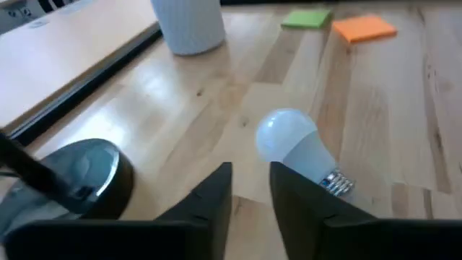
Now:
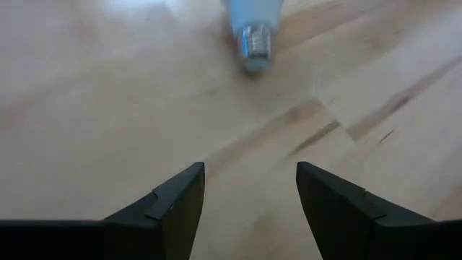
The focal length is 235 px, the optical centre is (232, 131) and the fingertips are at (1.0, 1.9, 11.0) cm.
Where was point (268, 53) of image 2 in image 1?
[350, 186]
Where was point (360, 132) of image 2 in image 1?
[445, 184]
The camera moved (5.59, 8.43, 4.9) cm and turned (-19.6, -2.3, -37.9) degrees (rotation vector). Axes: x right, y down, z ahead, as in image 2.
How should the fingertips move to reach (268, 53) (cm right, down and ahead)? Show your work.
In image 1: (350, 186)
Lens distortion: small
Without the rotation = (350, 186) rotated by (19.6, 2.3, 37.9) degrees = (322, 171)
Shift in y = 171 - 53 = 118 px
Pixels from centre = 171 - 131 = 40 px
Depth = (focal length * move down - pixels from centre * move ahead) / shift = (235 * 8.43 - 40 * 4.9) / 118 = (1981.05 - 196) / 118 = 1785.05 / 118 = 15.1 cm
Right of the camera = (x - centre x) * depth / focal length = (268 - 232) * 15.1 / 235 = 2.3 cm
Down from the camera = (y - centre y) * depth / focal length = (53 - 131) * 15.1 / 235 = -5.0 cm
Offset = (right, down, depth) - fingertips = (2.3, -5.0, 15.1) - (1.0, 1.9, 11.0) = (1.3, -6.9, 4.1) cm
Between the fingers? no
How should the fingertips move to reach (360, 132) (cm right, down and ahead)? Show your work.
In image 1: (445, 184)
Lens distortion: small
Without the rotation = (445, 184) rotated by (19.6, 2.3, 37.9) degrees = (390, 222)
Shift in y = 222 - 132 = 90 px
Pixels from centre = 222 - 131 = 91 px
Depth = (focal length * move down - pixels from centre * move ahead) / shift = (235 * 8.43 - 91 * 4.9) / 90 = (1981.05 - 445.9) / 90 = 1535.15 / 90 = 17.1 cm
Right of the camera ≈ 9.5 cm
Down from the camera ≈ 0.0 cm
Offset = (right, down, depth) - fingertips = (9.5, 0.0, 17.1) - (1.0, 1.9, 11.0) = (8.5, -1.9, 6.1) cm
Between the fingers? no
